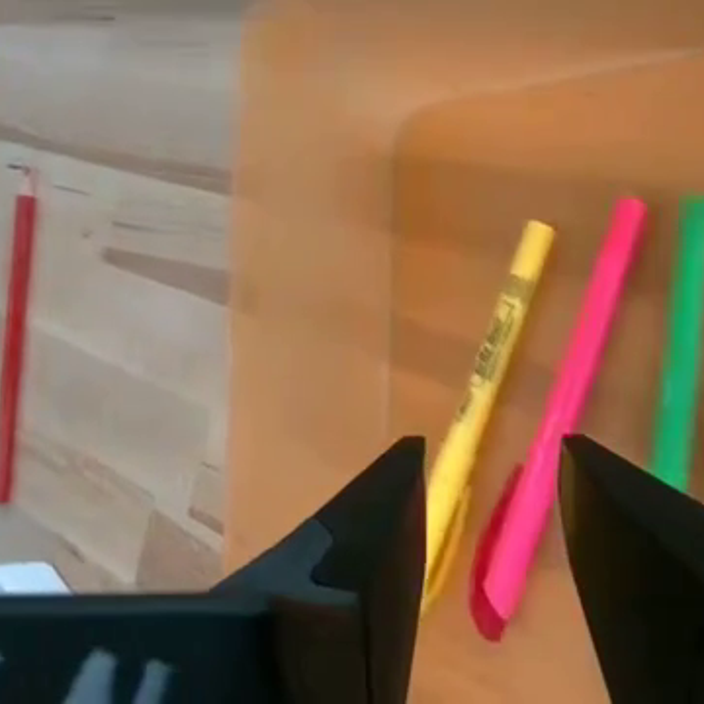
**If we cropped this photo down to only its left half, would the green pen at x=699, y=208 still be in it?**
no

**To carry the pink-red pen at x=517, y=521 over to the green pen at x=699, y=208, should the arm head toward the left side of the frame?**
no

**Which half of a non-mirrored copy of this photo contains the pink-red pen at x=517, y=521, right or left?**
right

